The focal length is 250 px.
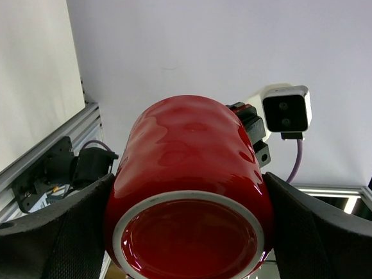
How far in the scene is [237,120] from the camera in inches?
6.02

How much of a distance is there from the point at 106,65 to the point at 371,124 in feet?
2.673

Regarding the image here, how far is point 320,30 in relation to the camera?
0.642m

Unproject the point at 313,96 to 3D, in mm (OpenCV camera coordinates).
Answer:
(372, -126, 725)

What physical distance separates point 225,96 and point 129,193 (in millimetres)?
683

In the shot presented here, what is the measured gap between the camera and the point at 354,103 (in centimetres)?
72.2

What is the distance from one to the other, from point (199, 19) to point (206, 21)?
1.8 centimetres

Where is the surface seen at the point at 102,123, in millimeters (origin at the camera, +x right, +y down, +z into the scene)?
(-276, -53, 838)

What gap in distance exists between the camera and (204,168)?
0.098 metres

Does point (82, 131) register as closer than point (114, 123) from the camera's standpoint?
Yes

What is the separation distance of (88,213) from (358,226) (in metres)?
0.091

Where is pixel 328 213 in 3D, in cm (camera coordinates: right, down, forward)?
(4.6, 2.4, 7.9)

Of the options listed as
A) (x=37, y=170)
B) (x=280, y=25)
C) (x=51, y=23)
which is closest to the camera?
(x=37, y=170)

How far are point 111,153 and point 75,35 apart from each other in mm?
401

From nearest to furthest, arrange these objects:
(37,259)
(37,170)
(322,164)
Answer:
(37,259) < (37,170) < (322,164)

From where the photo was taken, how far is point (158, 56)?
716 mm

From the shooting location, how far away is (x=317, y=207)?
3.37 inches

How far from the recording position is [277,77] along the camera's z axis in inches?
27.92

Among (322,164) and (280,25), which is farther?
(322,164)

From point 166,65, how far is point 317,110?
0.468m

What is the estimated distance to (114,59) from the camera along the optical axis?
73.2cm

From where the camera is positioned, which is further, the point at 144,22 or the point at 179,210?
the point at 144,22

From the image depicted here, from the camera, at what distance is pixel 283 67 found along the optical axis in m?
0.693
